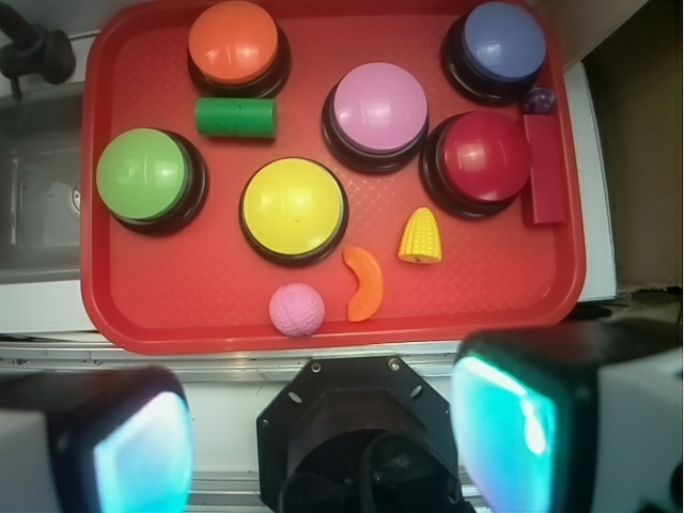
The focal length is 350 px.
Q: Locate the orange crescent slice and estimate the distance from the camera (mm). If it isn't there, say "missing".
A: (364,283), 276 mm
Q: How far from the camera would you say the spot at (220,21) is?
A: 269 mm
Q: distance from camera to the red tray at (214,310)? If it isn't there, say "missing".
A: 288 mm
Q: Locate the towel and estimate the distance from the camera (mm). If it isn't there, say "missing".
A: missing
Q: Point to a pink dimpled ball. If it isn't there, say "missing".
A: (296,310)
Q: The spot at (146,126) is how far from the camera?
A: 298 mm
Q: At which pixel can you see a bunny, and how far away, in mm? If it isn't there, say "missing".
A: missing
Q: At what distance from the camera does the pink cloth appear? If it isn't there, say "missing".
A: missing
